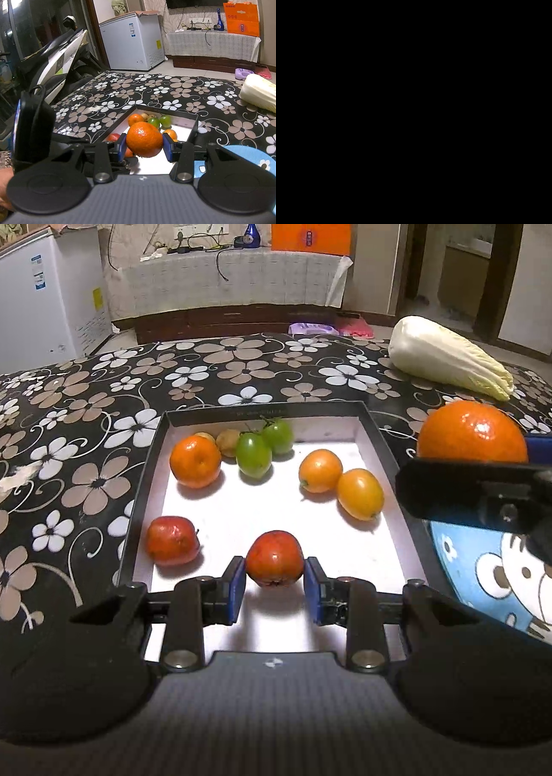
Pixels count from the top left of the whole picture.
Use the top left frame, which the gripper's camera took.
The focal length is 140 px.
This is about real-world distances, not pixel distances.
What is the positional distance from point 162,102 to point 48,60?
3.429ft

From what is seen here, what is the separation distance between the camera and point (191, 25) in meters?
1.654

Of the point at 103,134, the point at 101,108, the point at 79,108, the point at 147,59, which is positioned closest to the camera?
the point at 103,134

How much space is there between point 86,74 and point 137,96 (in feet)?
3.621

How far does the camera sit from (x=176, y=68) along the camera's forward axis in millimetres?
1852

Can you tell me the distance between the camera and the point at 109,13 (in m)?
2.011

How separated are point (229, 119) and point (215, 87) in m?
0.172

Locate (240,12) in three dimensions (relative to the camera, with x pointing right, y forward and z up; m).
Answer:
(1.071, 0.888, 1.027)

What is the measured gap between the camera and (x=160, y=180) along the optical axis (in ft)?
0.184

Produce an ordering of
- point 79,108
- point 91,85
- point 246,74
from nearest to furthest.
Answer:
point 79,108 → point 91,85 → point 246,74

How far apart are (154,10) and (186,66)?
3.673ft

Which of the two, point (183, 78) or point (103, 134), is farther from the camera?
point (183, 78)

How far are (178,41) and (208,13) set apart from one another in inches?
25.82

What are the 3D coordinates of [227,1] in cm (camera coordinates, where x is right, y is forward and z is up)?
(115.5, 110.1, 142.1)

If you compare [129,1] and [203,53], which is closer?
[203,53]

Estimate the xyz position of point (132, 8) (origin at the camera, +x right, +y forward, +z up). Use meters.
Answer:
(-0.118, 1.964, 1.803)

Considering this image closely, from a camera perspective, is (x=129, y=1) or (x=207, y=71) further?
(x=129, y=1)

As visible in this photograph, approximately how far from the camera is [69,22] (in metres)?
1.050

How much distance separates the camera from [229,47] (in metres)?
1.225

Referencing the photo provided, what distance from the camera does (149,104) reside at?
0.436m

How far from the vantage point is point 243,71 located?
1198 millimetres

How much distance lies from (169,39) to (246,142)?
1764 millimetres

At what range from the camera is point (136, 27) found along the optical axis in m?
1.586
